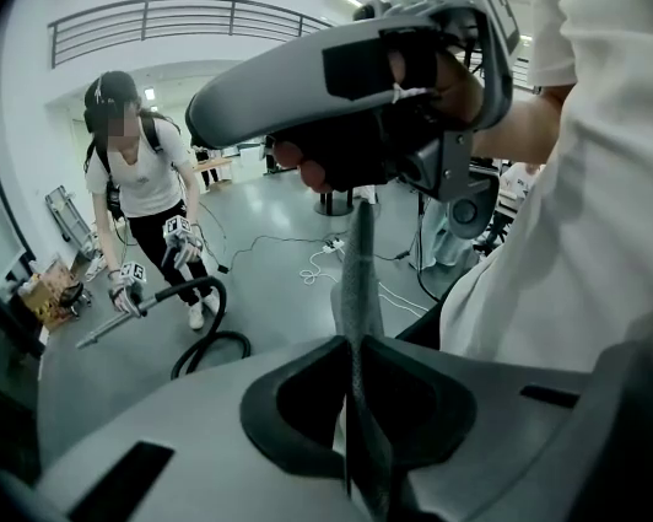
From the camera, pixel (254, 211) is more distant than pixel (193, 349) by one hundred fifty-three centimetres.
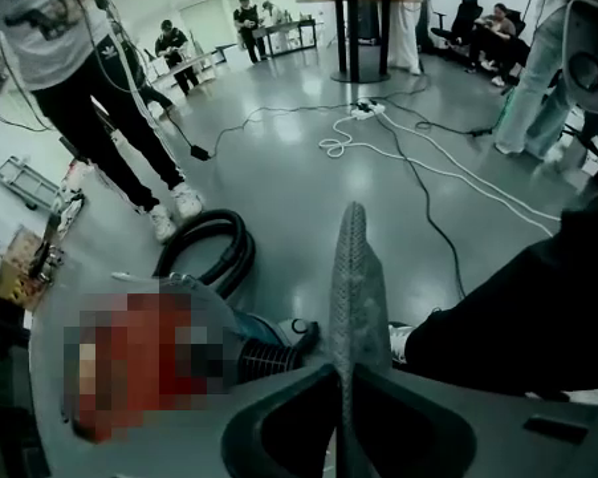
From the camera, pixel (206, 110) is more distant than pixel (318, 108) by sixty-one centimetres.
